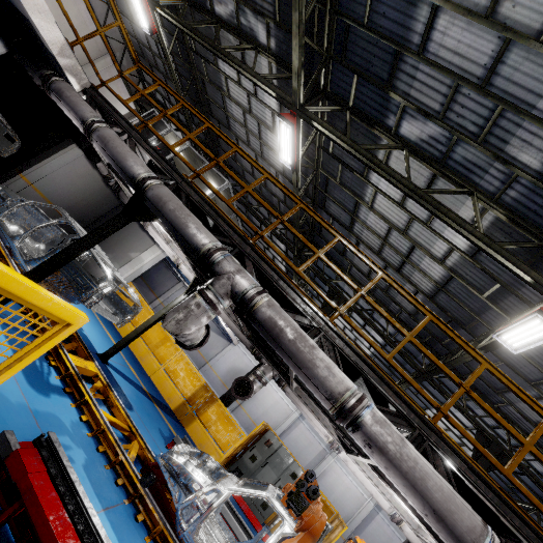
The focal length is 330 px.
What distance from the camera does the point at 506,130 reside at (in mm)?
6254

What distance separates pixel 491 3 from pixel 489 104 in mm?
1551

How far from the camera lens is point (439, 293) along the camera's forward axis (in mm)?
10790

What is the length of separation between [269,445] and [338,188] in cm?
973

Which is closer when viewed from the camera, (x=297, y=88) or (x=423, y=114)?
(x=423, y=114)

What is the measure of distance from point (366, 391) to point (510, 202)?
5056 millimetres

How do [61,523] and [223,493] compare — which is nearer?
[61,523]

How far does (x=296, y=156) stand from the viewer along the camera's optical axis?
33.9ft

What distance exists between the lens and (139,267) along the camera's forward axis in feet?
46.1

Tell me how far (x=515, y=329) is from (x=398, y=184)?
403 cm

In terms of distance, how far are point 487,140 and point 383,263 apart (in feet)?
20.2

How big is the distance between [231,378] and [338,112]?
2361 centimetres

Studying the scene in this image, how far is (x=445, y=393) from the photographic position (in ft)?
41.0

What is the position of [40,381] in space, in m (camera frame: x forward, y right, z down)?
(5.65, -3.93, 1.89)

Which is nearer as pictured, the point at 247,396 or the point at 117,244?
the point at 247,396

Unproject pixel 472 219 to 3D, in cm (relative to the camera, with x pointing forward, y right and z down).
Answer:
(804, 488, -126)

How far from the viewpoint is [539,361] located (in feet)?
29.8

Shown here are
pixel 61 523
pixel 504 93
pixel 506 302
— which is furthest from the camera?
pixel 506 302

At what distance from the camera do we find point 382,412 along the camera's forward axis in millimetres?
4541

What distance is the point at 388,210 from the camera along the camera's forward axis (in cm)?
1033

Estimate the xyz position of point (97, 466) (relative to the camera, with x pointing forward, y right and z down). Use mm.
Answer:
(5277, -2799, 3161)

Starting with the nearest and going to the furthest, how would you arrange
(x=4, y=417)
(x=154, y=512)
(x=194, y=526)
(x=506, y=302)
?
(x=4, y=417) < (x=194, y=526) < (x=154, y=512) < (x=506, y=302)

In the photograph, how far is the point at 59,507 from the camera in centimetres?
306
